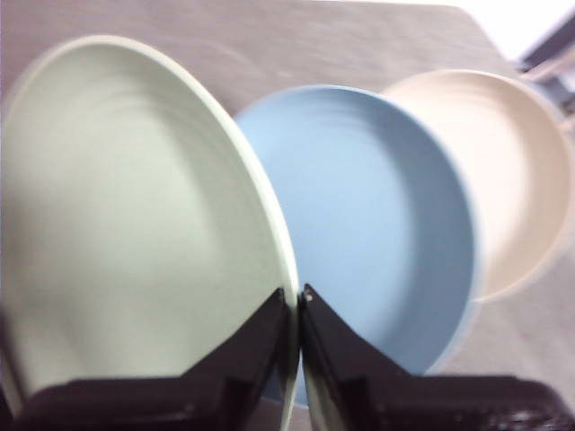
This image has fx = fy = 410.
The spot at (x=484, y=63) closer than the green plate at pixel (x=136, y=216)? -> no
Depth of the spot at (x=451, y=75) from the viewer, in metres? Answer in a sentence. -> The z-distance from the camera to the spot at (x=451, y=75) is 0.352m.
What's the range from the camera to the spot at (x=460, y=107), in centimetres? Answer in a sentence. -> The spot at (x=460, y=107) appears at a camera distance of 36.5cm.
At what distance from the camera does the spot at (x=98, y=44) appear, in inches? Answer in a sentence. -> The spot at (x=98, y=44) sits 5.7in from the camera.
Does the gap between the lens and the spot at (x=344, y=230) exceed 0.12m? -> yes
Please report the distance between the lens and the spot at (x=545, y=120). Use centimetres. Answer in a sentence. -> The spot at (x=545, y=120) appears at a camera distance of 33.7cm.
